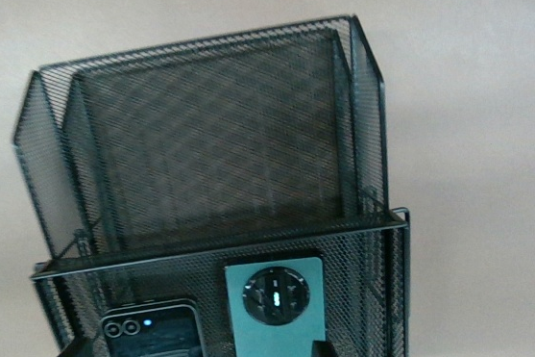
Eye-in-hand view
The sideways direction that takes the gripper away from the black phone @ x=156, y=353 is right.
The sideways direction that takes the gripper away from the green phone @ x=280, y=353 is left.
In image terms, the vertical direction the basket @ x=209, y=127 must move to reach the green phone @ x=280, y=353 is down.
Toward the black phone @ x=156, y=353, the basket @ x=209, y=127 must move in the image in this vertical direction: down.
